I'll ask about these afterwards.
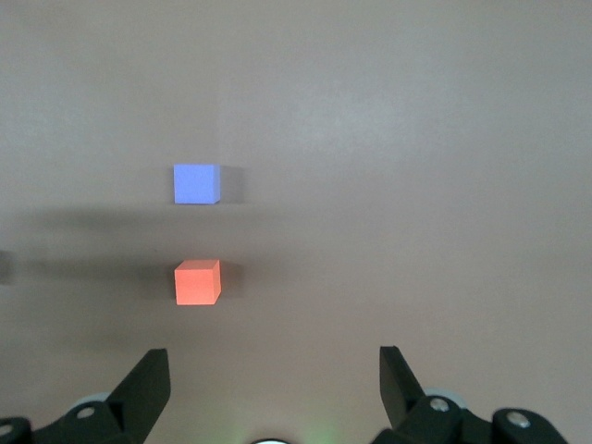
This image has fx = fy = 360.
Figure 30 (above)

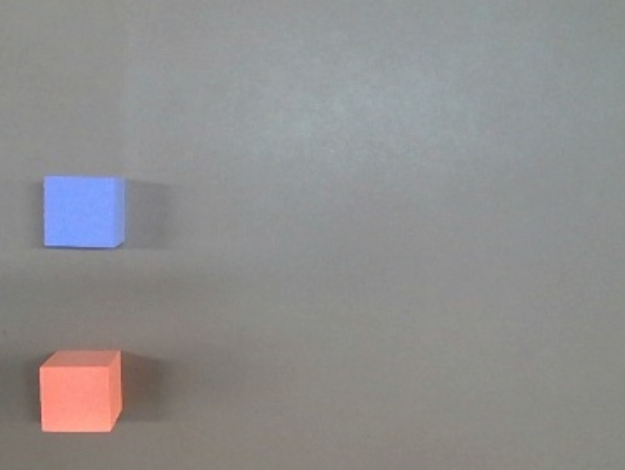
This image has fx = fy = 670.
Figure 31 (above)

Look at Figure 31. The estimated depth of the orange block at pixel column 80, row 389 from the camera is 571 millimeters.
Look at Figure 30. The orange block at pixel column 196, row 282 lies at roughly 578 millimeters from the camera.
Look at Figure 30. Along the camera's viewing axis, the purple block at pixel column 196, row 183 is 556 millimeters out.
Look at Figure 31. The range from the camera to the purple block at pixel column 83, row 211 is 565 millimeters.
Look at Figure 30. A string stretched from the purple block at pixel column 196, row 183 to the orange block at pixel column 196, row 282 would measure 159 millimeters.
